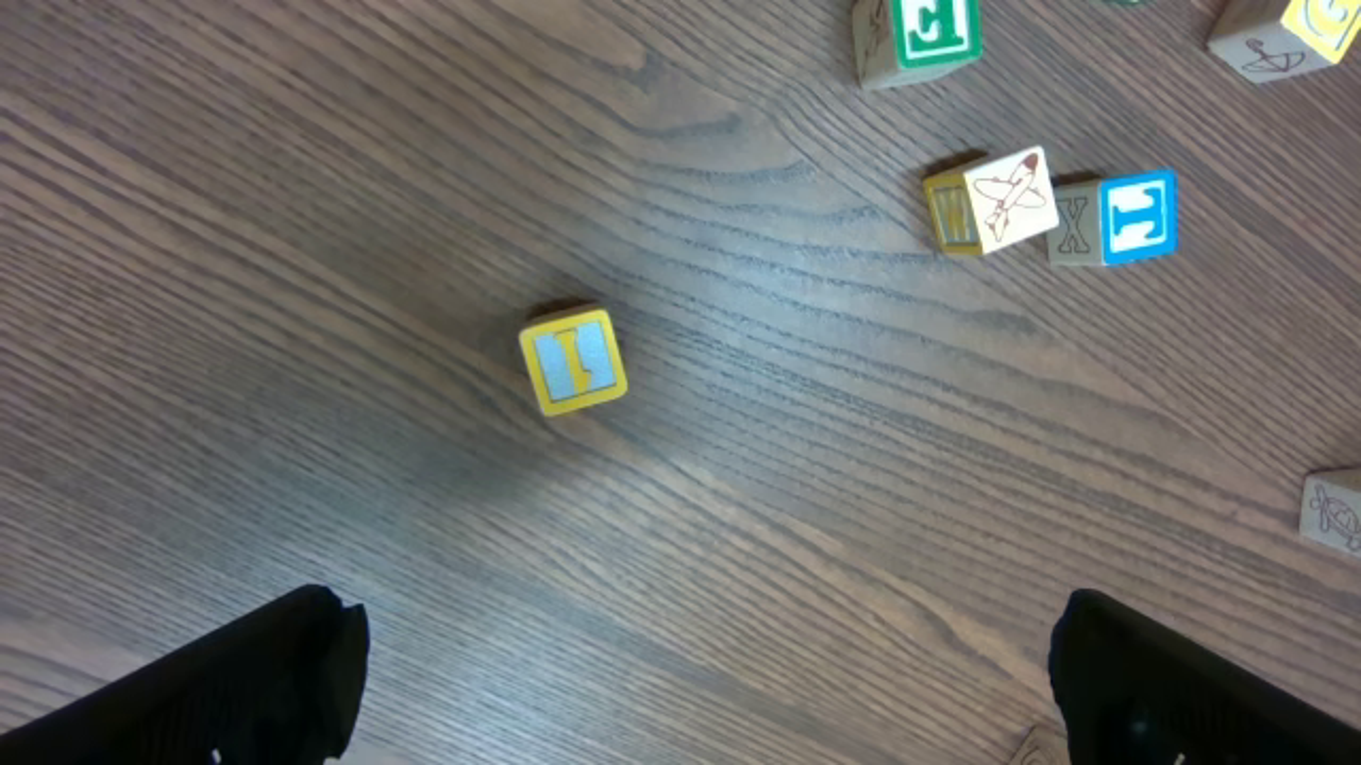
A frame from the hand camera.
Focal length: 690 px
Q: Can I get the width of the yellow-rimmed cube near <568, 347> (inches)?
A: I'd put it at 1.2 inches.
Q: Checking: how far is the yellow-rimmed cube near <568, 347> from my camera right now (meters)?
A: I'd estimate 0.225 meters.
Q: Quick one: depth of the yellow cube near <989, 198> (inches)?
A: Roughly 9.3 inches from the viewpoint.
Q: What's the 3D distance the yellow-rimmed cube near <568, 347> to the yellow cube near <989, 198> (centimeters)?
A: My estimate is 15.2 centimeters.
